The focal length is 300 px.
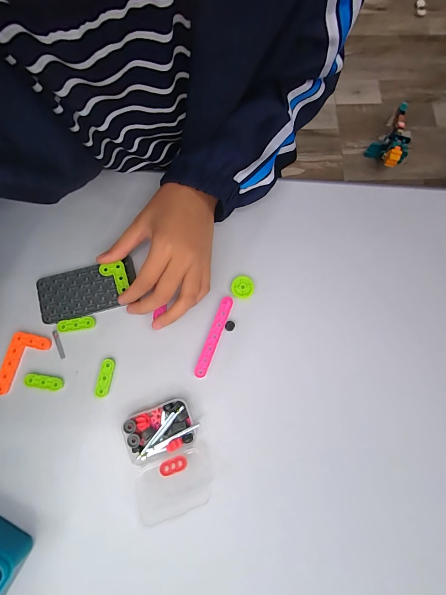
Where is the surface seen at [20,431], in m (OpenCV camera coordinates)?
(-0.198, 0.131, 0.295)

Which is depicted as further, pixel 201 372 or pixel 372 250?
pixel 372 250

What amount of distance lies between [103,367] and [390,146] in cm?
108.2

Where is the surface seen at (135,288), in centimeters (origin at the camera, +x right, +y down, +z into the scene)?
(-8.3, -0.8, 28.6)

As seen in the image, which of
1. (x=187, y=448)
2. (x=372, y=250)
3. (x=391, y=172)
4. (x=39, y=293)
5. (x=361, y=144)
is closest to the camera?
(x=187, y=448)

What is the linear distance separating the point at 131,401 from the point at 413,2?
1718mm

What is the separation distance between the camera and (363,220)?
52.7 cm

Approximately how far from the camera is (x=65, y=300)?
1.037 ft

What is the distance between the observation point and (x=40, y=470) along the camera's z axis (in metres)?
0.288

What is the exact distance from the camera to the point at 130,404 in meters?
0.301

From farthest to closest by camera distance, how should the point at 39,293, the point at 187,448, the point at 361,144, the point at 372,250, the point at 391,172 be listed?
1. the point at 391,172
2. the point at 361,144
3. the point at 372,250
4. the point at 39,293
5. the point at 187,448

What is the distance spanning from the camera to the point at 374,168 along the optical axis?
1070 millimetres

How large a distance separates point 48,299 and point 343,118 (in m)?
1.253

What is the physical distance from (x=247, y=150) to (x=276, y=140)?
0.100 ft

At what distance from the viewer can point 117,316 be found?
31.7 cm

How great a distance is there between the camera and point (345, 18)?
0.928 ft

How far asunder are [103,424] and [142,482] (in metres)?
0.065

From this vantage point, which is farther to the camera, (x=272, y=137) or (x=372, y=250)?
(x=372, y=250)

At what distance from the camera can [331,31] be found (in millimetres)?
288

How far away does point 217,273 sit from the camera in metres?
0.329

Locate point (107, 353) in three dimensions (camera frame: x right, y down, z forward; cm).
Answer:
(-11.9, 5.8, 31.0)

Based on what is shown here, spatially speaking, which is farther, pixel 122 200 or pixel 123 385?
pixel 122 200

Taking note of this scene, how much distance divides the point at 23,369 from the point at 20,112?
0.768ft
